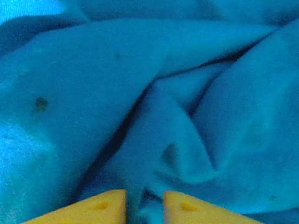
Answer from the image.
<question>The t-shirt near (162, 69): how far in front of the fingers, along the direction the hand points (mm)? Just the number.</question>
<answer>55</answer>
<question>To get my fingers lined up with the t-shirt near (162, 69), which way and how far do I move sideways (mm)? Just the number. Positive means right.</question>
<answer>8</answer>
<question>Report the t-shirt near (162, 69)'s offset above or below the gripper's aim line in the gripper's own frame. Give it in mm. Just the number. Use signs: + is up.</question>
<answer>25</answer>
